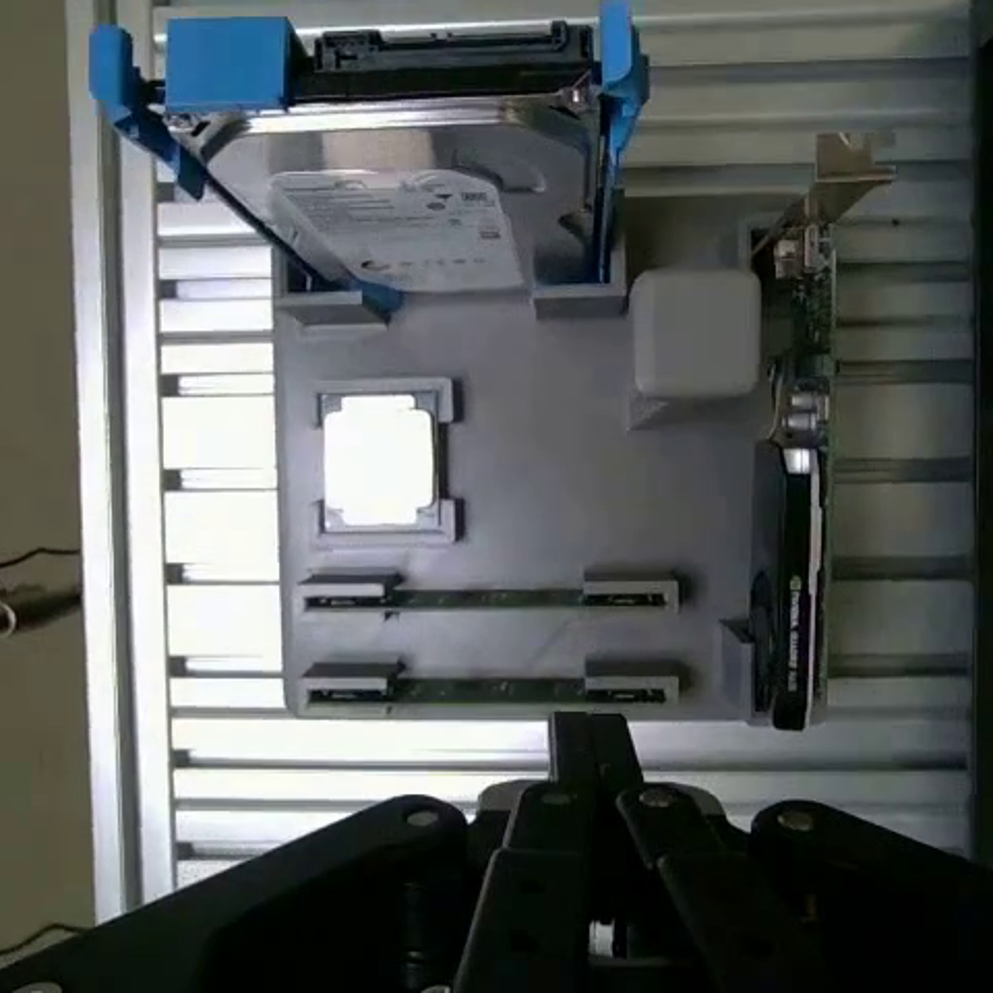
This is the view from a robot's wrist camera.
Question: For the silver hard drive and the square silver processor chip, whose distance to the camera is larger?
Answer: square silver processor chip

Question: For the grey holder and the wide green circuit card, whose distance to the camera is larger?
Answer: grey holder

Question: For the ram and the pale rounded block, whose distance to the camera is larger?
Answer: ram

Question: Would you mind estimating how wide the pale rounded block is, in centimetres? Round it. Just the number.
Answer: 3

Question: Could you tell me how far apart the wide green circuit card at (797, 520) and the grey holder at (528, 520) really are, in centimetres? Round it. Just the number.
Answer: 11

